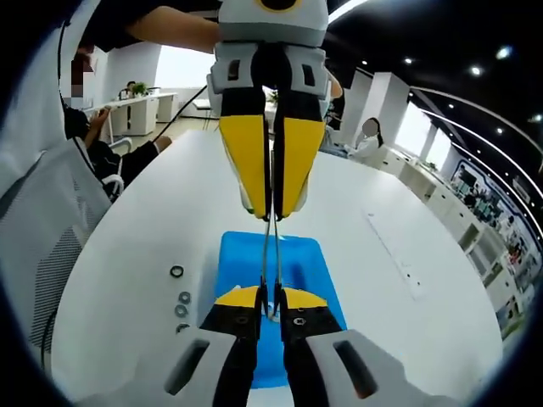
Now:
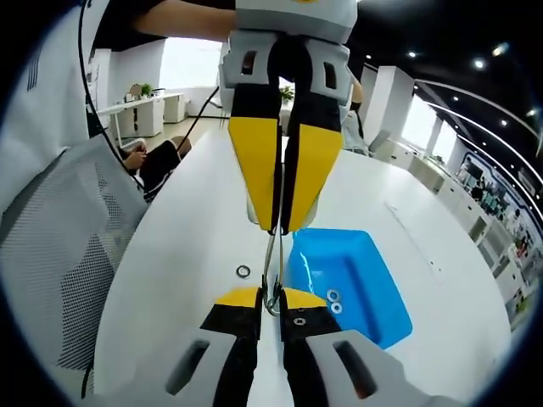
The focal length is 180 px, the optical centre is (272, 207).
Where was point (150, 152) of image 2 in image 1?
[133, 151]
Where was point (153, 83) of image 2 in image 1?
[148, 82]
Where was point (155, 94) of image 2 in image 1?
[150, 93]
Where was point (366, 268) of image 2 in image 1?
[314, 283]
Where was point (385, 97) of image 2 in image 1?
[379, 103]
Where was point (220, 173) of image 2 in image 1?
[184, 175]
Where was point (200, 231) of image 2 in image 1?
[150, 232]
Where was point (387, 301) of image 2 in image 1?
hidden
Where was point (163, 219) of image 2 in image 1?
[121, 218]
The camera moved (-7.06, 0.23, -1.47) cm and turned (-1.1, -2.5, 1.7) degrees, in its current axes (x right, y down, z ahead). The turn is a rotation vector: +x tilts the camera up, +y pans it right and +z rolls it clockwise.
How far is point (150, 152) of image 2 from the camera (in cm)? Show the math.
Match in image 1: (133, 151)
Lens distortion: too large to triangulate
Depth by eye: about 71.4 cm
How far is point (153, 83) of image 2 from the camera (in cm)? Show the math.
Match in image 1: (148, 82)
Lens distortion: too large to triangulate
Depth by eye: about 295.3 cm
